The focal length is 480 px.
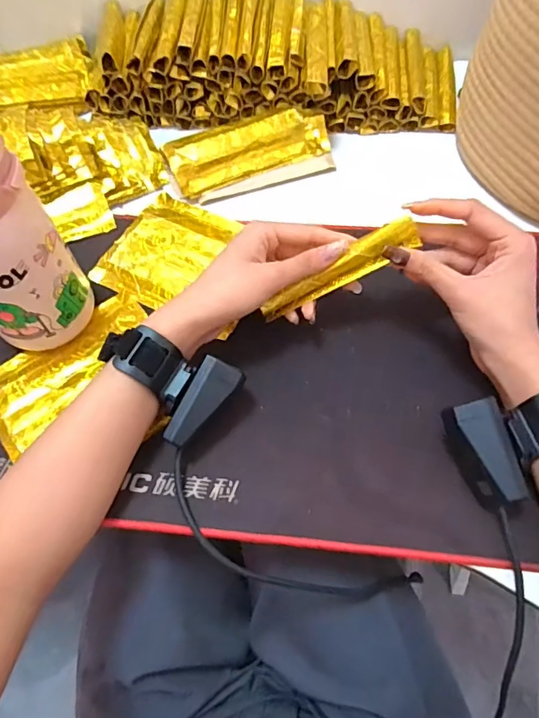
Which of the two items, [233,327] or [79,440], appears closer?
[79,440]

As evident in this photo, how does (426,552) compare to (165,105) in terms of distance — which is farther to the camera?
(165,105)

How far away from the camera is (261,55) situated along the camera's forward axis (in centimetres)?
49.2

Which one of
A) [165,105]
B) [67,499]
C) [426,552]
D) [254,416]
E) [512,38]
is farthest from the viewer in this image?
[165,105]

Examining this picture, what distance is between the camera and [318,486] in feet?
1.16

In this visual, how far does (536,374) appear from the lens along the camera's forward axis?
32.6cm

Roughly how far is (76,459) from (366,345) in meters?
0.24

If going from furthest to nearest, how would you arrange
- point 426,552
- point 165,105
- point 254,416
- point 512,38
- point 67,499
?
point 165,105 > point 512,38 > point 254,416 > point 426,552 > point 67,499

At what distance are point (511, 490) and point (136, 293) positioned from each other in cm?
34.0

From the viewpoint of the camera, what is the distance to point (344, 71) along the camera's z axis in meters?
0.49

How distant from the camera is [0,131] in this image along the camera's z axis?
44.7 cm

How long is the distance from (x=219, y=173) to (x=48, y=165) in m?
0.17

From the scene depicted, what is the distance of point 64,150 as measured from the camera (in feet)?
1.54

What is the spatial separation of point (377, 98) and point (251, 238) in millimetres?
269

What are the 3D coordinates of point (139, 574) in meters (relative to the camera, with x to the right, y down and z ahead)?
(-0.107, 0.178, 0.392)

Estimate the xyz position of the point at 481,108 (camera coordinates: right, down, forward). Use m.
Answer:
(0.206, -0.244, 0.473)

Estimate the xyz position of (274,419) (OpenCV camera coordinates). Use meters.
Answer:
(0.003, 0.048, 0.378)

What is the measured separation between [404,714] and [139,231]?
0.47 meters

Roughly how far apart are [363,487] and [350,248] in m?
0.18

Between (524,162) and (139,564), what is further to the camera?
(524,162)

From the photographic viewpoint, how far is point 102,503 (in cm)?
32.8

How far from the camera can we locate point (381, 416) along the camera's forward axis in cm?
37.7

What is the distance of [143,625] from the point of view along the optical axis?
1.290ft
